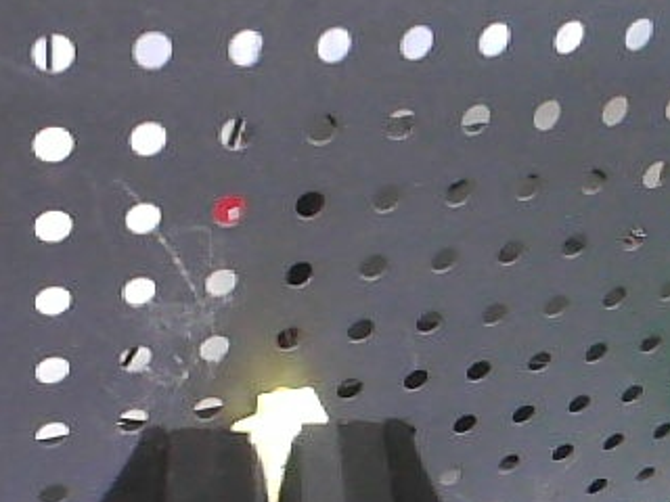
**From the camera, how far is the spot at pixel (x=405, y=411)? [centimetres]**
23.5

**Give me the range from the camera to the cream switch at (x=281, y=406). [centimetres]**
21.2

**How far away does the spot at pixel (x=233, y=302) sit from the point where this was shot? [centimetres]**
20.1

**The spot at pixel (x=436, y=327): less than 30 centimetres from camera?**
Yes.

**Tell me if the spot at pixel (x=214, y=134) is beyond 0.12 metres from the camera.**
Yes.

